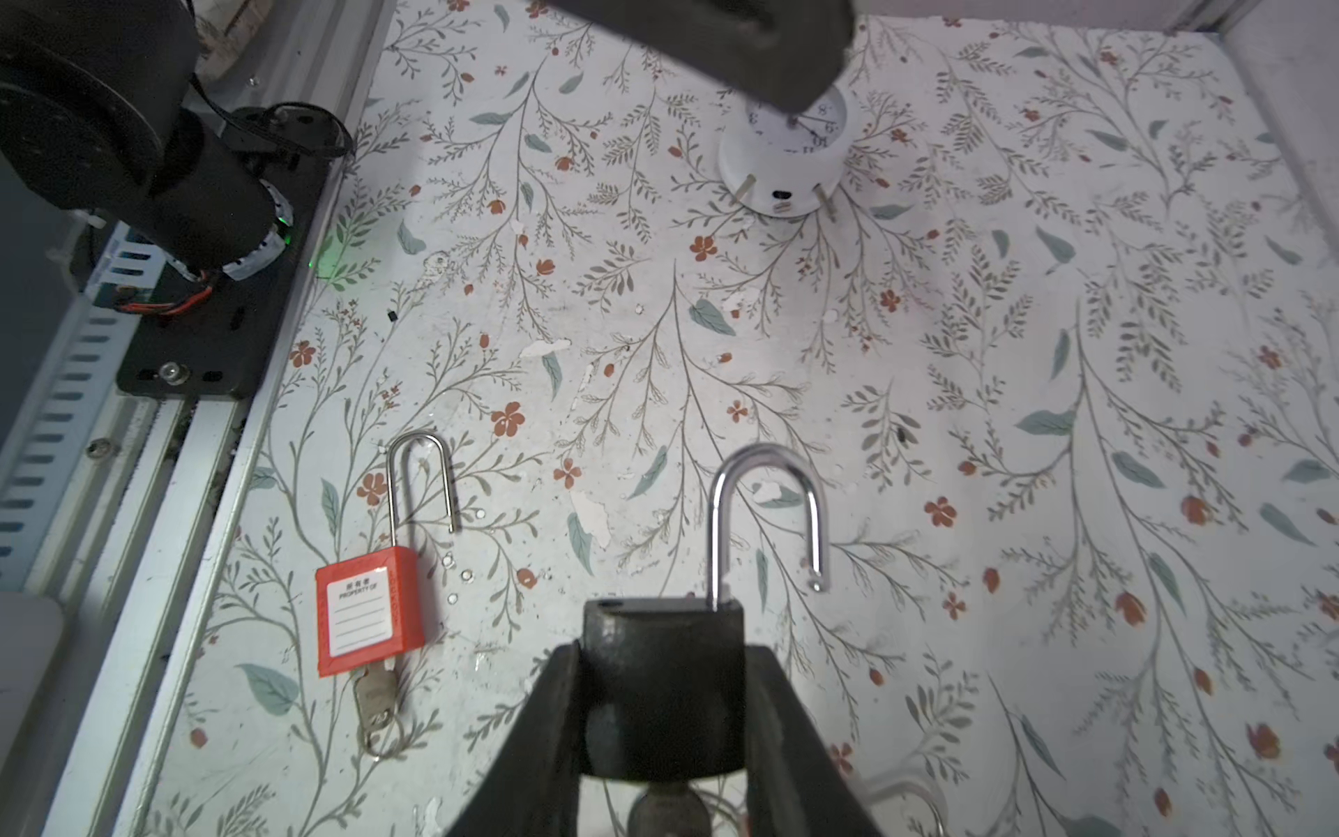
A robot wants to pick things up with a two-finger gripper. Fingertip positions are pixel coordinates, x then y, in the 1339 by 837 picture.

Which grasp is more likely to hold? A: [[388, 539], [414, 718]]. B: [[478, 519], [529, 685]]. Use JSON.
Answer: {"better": "A", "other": "misses"}

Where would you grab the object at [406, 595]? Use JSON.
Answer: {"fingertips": [[315, 661], [444, 618]]}

